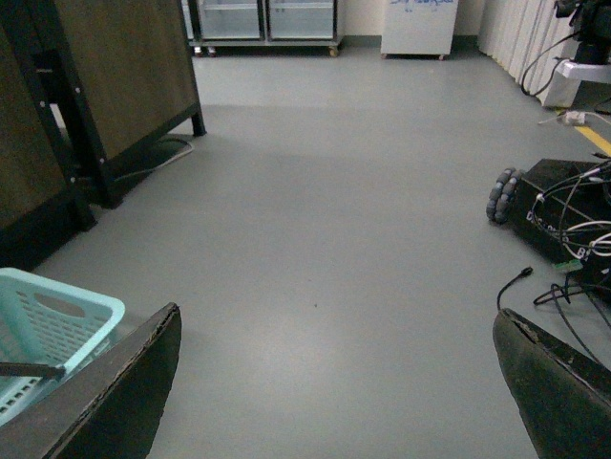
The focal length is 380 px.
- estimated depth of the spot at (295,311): 831 millimetres
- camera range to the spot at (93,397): 66 millimetres
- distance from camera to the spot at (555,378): 78 millimetres
